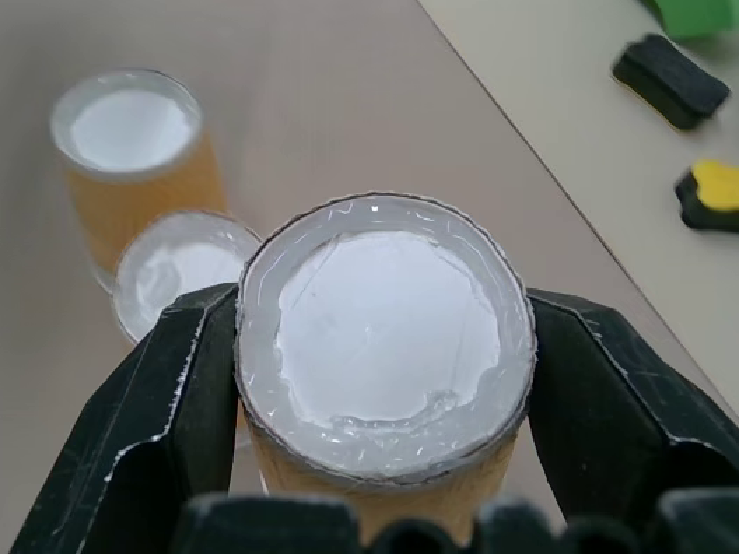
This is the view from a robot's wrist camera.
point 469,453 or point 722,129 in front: point 469,453
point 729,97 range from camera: 39.6 centimetres
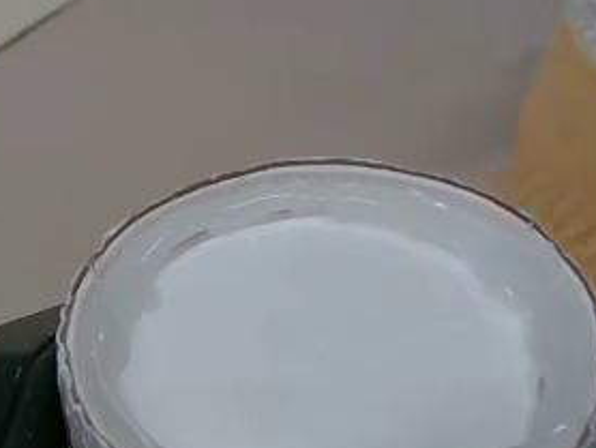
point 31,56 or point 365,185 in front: point 365,185
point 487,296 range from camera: 8.8 centimetres
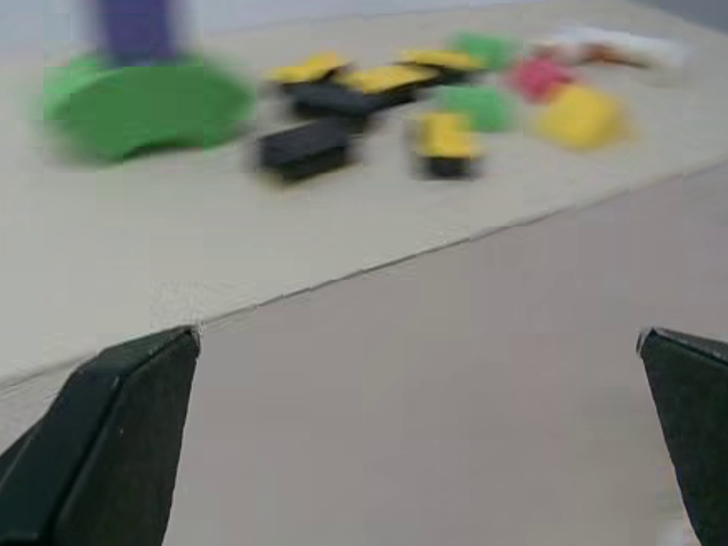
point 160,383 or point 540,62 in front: point 160,383
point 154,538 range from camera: 7.9 centimetres
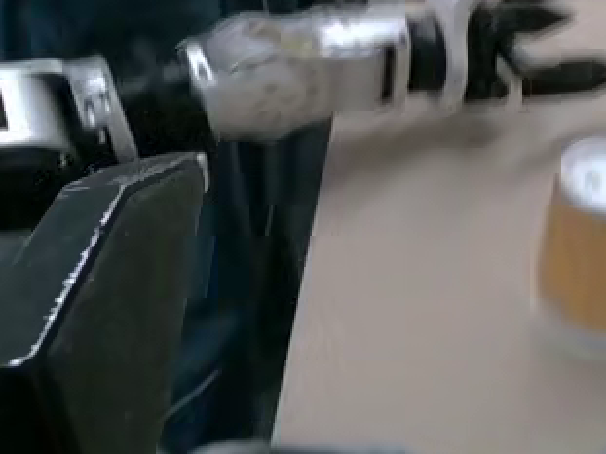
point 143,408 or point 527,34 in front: point 143,408
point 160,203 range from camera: 8.8 centimetres
